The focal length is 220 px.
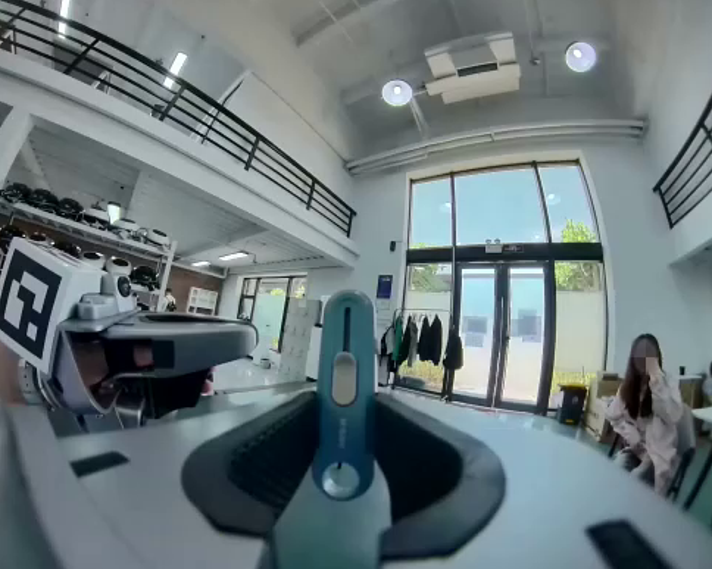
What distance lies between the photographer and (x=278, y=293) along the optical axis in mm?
5555

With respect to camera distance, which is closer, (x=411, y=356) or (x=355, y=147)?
(x=411, y=356)

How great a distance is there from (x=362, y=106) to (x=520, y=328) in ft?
16.510

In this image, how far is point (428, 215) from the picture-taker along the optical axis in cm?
417.4

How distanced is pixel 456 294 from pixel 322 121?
4.089m

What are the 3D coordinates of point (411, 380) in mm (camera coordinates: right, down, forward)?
(1004, 1732, 3772)

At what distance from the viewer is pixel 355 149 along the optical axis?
178.46 inches

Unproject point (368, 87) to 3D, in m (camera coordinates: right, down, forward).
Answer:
(0.258, -3.770, 3.434)

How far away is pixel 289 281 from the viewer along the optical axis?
5561 millimetres

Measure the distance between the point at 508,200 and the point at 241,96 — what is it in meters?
4.663

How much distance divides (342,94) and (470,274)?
4319 mm

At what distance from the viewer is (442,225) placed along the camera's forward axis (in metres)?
3.981

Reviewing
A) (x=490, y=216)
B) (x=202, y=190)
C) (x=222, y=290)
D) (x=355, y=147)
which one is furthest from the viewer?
(x=222, y=290)

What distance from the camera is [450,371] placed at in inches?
132.68

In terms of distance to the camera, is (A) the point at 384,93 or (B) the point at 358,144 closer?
(A) the point at 384,93

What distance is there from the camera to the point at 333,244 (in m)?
3.884

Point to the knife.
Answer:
(340, 399)

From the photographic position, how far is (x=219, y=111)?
216.5cm
